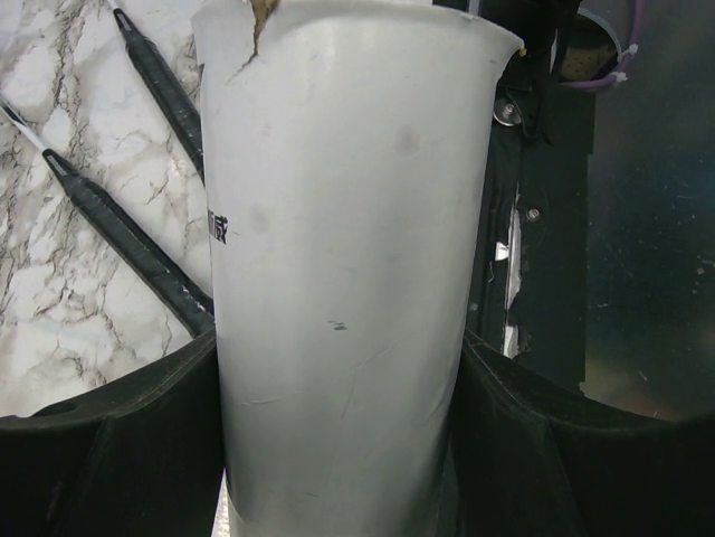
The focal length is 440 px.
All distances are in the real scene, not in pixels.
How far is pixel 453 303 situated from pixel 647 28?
1.626ft

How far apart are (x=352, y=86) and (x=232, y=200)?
0.031 metres

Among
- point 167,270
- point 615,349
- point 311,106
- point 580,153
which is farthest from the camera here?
point 580,153

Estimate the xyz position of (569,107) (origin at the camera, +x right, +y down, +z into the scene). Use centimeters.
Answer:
(18.9, -15.0, 39.4)

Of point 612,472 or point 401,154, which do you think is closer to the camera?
point 612,472

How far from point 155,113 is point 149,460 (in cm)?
36.6

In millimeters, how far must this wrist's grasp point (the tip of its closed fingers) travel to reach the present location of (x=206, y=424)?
56

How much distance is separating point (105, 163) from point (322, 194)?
1.164ft

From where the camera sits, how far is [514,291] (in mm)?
340

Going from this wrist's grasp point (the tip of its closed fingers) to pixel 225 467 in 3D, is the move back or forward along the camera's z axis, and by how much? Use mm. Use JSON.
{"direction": "back", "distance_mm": 32}

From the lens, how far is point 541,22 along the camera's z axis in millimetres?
361

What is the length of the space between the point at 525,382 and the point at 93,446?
0.258ft

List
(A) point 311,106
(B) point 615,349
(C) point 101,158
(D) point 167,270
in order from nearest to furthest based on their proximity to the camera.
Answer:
(A) point 311,106
(D) point 167,270
(B) point 615,349
(C) point 101,158

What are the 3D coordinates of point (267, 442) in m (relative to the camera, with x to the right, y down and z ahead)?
(-0.020, 0.036, 0.092)

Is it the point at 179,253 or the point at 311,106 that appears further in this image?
the point at 179,253

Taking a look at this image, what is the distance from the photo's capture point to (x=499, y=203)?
36.4 centimetres

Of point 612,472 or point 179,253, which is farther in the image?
point 179,253

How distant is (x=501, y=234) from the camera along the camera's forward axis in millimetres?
357

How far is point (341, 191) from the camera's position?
0.243 feet

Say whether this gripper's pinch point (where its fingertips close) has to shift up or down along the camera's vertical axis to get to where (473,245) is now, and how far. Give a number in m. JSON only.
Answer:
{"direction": "up", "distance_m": 0.025}

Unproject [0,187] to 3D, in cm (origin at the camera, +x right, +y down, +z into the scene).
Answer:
(-28.7, -6.9, 34.4)

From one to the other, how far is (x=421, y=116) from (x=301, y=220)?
0.088ft

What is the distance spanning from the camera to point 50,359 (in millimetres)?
308

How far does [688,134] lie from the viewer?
392 mm

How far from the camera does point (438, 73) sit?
0.071m

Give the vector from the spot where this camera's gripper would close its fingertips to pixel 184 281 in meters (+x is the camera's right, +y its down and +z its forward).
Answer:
(-0.118, -0.013, 0.159)

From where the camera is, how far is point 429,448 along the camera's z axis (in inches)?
3.94
